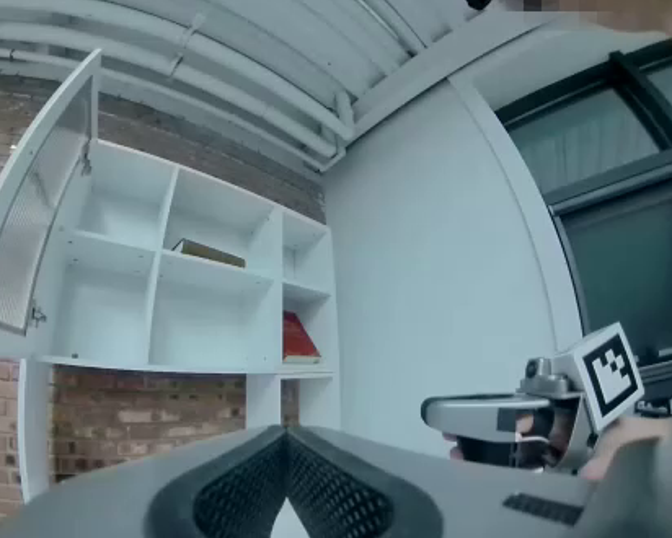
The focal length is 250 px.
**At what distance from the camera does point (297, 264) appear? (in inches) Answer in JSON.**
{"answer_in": 47.7}

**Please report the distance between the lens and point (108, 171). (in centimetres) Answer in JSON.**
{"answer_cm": 59.1}

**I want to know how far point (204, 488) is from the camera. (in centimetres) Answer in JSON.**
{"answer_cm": 4.3}

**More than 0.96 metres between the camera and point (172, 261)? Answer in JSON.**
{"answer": false}

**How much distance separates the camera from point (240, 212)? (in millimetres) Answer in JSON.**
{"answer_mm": 952}

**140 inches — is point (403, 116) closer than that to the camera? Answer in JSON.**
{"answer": true}

